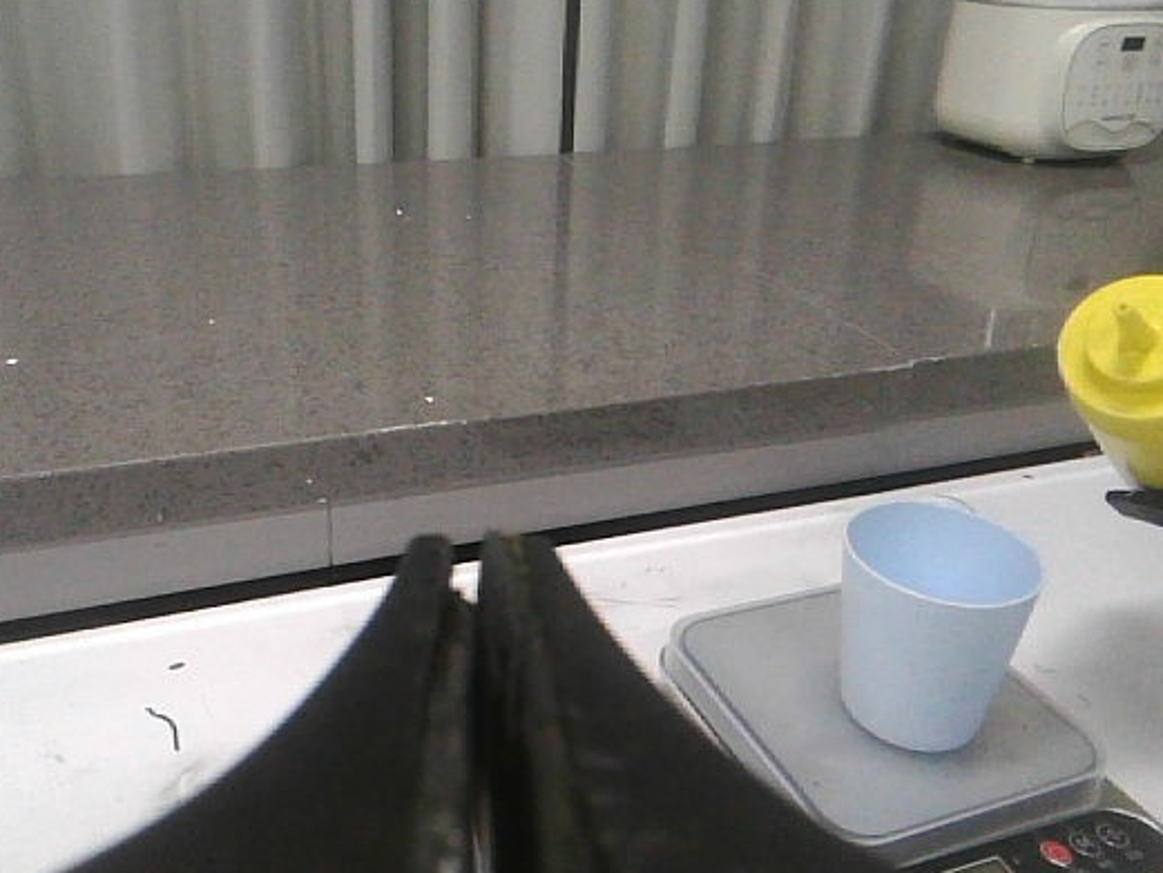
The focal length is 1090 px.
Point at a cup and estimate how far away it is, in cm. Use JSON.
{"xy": [931, 628], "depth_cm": 42.1}
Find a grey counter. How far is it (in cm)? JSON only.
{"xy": [331, 327], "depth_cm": 73.8}
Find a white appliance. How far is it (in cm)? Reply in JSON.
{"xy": [1063, 48], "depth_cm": 114.9}
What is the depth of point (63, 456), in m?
0.565
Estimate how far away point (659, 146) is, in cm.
130.8
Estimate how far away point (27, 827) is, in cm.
46.3
